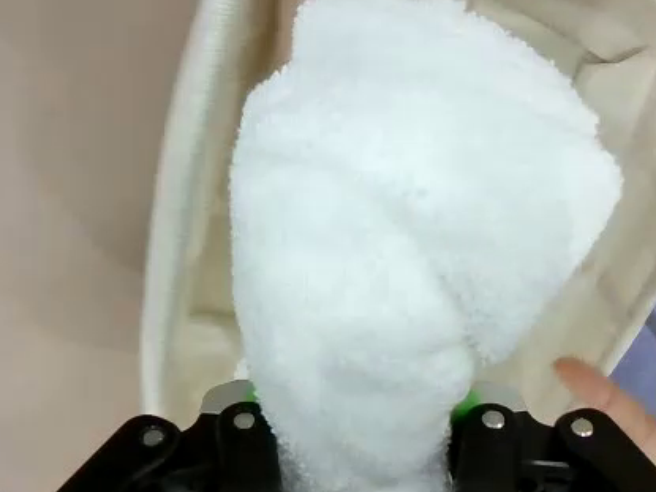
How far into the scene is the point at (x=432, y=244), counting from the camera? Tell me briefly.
The camera is separated from the point at (x=432, y=244) by 3.9 in.

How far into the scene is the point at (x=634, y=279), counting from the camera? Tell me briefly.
The camera is separated from the point at (x=634, y=279) by 10.2 in.

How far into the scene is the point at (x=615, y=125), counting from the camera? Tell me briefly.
The camera is separated from the point at (x=615, y=125) by 10.9 in.

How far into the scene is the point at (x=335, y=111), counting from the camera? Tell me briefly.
The camera is separated from the point at (x=335, y=111) by 4.0 in.

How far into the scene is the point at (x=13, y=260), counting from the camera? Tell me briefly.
The camera is separated from the point at (x=13, y=260) by 12.5 in.

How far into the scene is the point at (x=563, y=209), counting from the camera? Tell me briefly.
The camera is separated from the point at (x=563, y=209) by 3.9 in.

